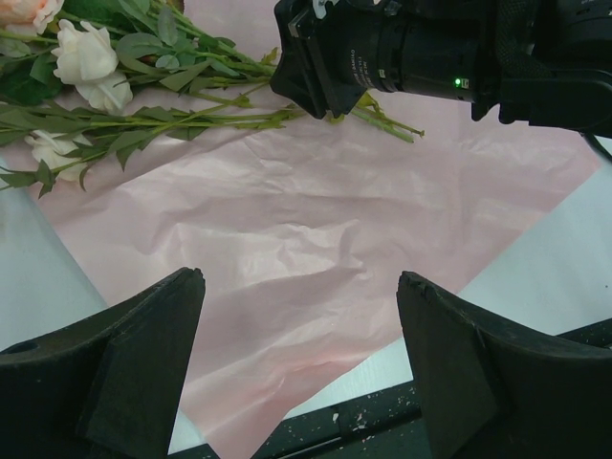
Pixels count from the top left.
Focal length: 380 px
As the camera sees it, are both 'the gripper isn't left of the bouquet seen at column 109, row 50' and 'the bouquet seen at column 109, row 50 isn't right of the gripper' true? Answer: yes
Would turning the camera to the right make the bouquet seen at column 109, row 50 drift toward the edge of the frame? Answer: yes
